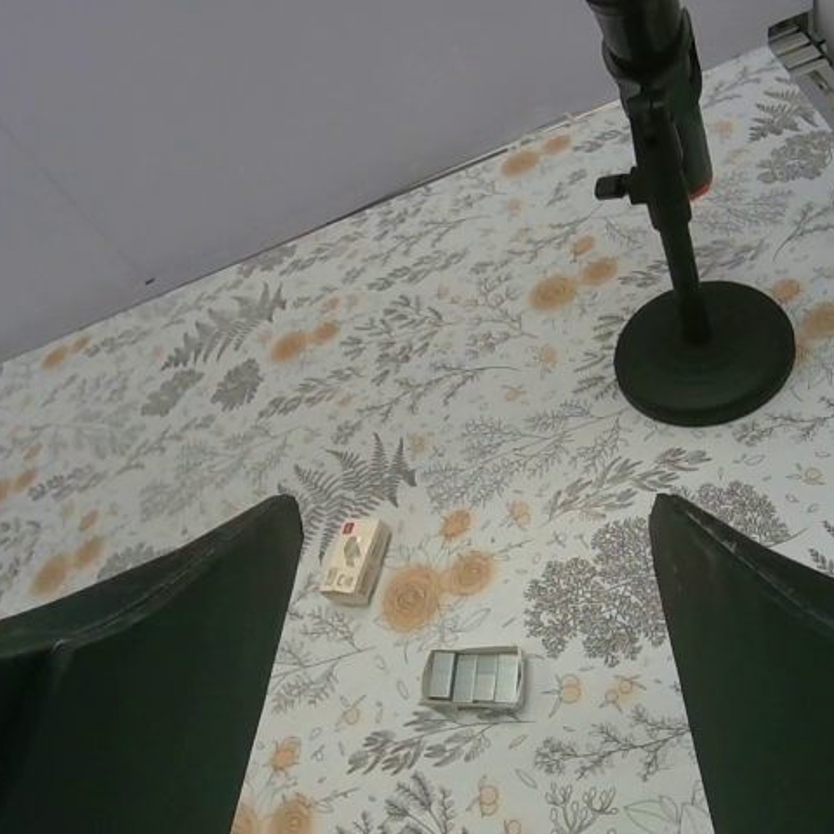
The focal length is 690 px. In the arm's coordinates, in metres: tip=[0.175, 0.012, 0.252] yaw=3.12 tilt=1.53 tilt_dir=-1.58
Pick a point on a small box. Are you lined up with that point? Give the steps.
Small box: at (353, 565)
Spot straight below the gripper: (672, 752)
Offset right in the picture ≈ -0.181 m
Offset up in the picture ≈ 0.123 m
Picture right, in the arm's axes = (cos(yaw), sin(yaw)) = (cos(3.12), sin(3.12)) = (-1.000, 0.022)
Picture up, in the arm's axes = (-sin(yaw), cos(yaw)) = (-0.022, -1.000)
Move = offset right × picture right + offset up × picture up = -0.181 × (-1.000, 0.022) + 0.123 × (-0.022, -1.000) = (0.178, -0.127) m
Target = tip + move = (0.175, 0.012) + (0.178, -0.127) = (0.353, -0.115) m
Length of the move = √(0.178² + (-0.127)²) = 0.219 m
Lined up (within 0.02 m)? 0.219 ≥ 0.02, so no
